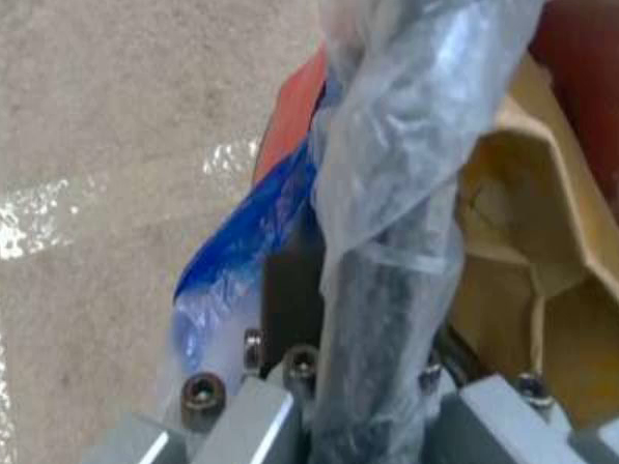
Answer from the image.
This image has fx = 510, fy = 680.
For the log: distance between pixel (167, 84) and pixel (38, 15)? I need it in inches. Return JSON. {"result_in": 5}
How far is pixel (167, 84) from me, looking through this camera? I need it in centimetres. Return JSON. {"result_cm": 45}
